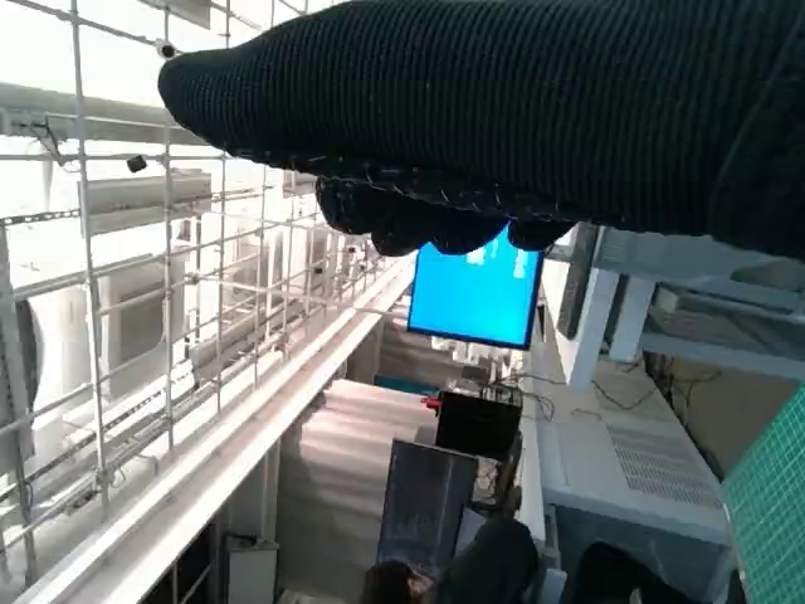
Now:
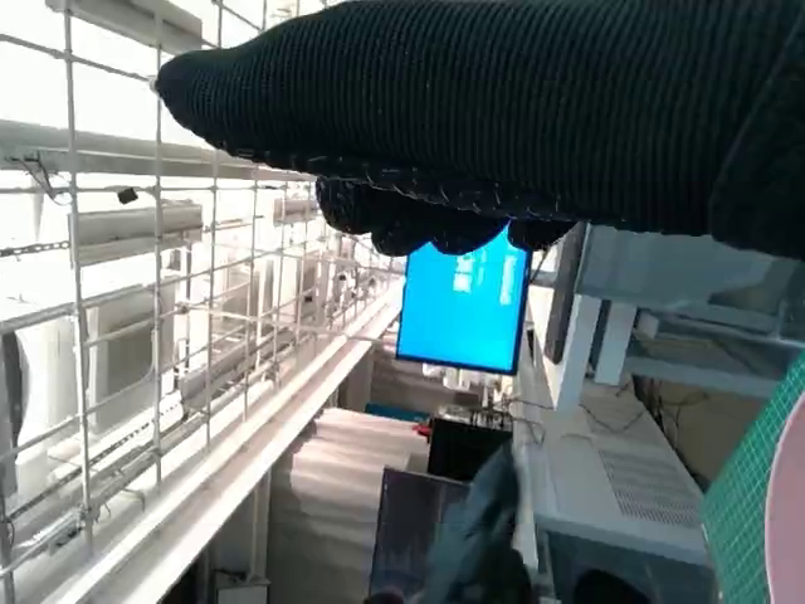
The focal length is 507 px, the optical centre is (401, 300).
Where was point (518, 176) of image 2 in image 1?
on the gripper
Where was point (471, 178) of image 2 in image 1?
on the gripper
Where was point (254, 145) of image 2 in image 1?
on the gripper
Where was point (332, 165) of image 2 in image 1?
on the gripper
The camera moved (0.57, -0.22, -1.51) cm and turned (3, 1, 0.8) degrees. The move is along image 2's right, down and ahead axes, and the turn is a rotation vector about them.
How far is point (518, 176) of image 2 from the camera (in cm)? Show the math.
Match in image 1: it moves with the camera, so can't triangulate
Depth by eye ≈ 6.2 cm
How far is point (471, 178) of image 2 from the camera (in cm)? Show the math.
Match in image 1: it moves with the camera, so can't triangulate
Depth by eye ≈ 6.5 cm
